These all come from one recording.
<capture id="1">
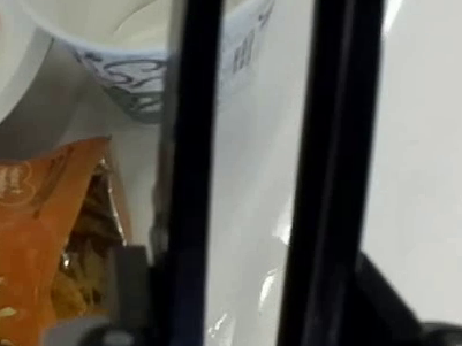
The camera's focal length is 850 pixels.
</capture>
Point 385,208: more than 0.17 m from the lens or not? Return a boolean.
True
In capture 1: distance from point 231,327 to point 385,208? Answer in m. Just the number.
0.074
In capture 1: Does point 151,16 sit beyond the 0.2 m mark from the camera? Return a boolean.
True
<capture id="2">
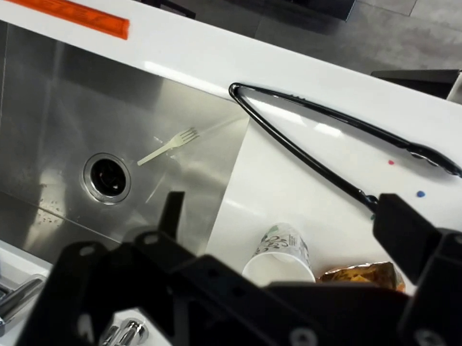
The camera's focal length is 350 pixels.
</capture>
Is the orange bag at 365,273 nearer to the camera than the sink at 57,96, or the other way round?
orange bag
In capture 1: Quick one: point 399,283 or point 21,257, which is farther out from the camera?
point 399,283
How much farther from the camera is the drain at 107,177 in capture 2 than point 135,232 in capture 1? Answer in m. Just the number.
0.440
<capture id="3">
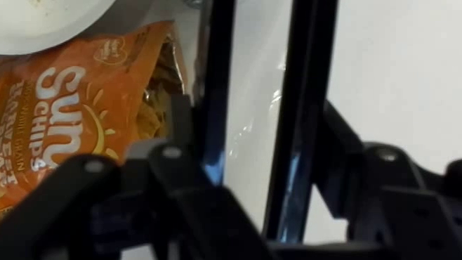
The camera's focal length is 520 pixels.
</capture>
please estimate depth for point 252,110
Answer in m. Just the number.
0.334
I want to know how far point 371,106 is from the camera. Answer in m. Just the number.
0.328
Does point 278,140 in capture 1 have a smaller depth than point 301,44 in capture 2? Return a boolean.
True
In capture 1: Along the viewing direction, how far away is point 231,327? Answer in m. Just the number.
0.330
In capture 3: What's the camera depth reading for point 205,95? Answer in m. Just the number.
0.143
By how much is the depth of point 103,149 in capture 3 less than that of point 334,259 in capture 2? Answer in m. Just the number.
0.270
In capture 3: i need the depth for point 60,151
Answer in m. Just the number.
0.252
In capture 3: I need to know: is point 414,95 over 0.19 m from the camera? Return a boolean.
True
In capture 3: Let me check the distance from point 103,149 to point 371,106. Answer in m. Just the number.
0.168
